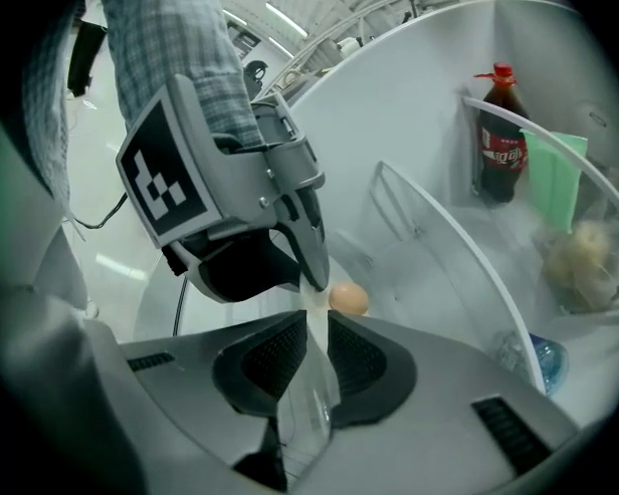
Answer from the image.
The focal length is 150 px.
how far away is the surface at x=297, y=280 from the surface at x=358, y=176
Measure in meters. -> 0.194
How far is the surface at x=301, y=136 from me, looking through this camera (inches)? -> 4.0
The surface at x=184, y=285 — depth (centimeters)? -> 22.8
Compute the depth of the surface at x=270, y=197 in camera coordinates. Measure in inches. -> 3.8
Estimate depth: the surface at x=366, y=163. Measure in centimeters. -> 21.3
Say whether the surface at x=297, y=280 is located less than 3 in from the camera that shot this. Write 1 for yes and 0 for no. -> 0
